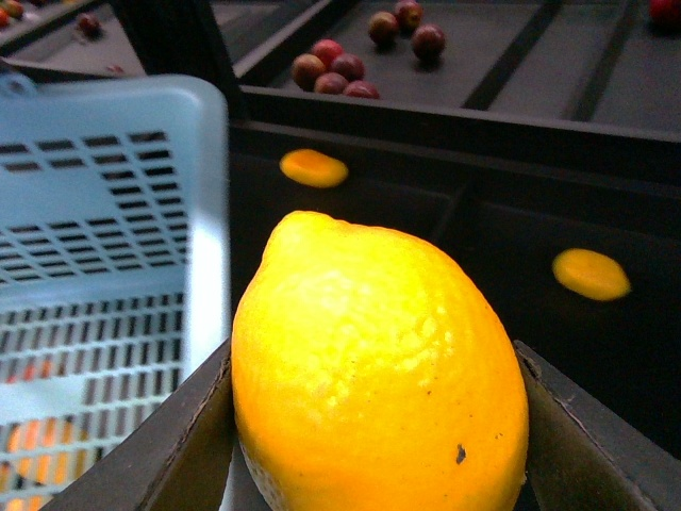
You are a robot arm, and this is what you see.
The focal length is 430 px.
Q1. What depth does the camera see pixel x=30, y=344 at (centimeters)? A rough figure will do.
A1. 37

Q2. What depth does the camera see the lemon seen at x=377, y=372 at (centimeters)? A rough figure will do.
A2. 7

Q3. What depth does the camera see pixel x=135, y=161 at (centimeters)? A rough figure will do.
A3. 29

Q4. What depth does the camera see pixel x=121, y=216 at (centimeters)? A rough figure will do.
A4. 33

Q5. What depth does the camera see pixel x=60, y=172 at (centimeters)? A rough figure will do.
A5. 29

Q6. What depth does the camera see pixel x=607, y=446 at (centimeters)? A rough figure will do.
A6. 7

